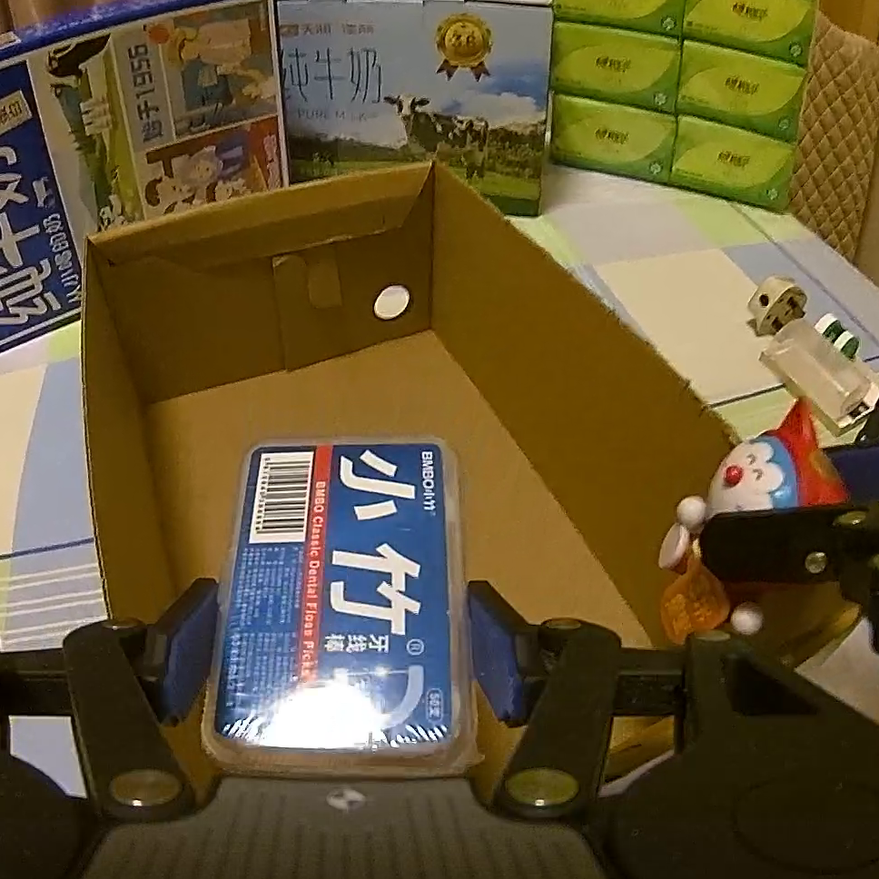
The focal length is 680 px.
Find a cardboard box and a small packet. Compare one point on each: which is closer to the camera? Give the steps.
Cardboard box: pixel (136, 109), depth ≈ 42.8 cm
Small packet: pixel (343, 662), depth ≈ 12.7 cm
Depths: 12.7 < 42.8
Answer: small packet
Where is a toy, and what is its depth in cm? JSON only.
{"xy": [782, 469], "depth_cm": 15.3}
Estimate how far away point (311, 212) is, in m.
0.376
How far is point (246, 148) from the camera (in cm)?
49.6
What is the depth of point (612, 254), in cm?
53.7
